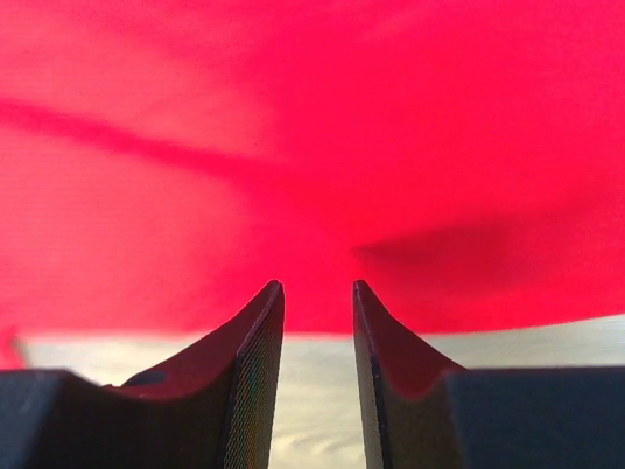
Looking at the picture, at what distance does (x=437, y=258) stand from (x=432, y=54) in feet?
0.23

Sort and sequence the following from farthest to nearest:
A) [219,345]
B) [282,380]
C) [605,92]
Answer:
[282,380] → [605,92] → [219,345]

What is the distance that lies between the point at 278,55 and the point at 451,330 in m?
0.12

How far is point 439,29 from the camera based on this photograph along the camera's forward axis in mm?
141

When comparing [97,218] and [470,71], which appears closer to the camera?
[470,71]

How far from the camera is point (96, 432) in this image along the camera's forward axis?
4.2 cm

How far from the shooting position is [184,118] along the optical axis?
7.59 inches

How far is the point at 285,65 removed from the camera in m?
0.17

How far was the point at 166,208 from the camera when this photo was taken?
214 millimetres

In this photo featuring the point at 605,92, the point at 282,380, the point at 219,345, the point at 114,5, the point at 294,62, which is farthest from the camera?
the point at 282,380

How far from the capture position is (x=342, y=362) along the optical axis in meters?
0.20

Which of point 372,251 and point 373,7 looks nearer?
point 373,7

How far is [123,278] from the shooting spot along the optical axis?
0.24m

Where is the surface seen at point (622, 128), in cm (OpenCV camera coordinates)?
(9.1, -3.1, 12.8)

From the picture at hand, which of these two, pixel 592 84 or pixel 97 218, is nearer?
pixel 592 84

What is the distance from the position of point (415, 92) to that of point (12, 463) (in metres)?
0.14

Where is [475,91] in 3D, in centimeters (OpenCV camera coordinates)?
(5.2, -4.5, 14.2)

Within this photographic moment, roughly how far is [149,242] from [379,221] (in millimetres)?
118

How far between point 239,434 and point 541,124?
0.12 meters

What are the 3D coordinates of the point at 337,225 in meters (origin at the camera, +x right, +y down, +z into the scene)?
(0.010, -0.003, 0.179)

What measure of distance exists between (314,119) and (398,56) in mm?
38

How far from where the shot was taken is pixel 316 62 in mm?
161

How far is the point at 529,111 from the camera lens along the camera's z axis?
0.451 feet
